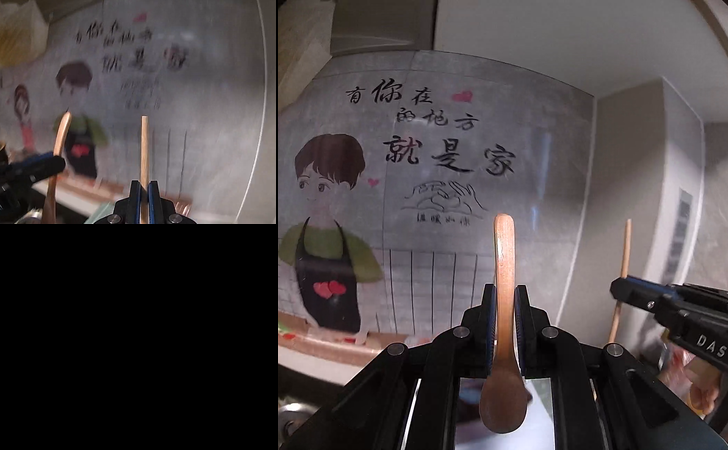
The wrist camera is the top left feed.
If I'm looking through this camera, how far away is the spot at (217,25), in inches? 12.1 in
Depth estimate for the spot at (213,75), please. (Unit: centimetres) 33.6 cm
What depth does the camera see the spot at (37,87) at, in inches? 23.4 in
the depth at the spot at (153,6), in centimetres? 35.7 cm
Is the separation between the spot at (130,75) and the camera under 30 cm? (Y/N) N
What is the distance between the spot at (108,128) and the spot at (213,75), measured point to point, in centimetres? 31.3 cm
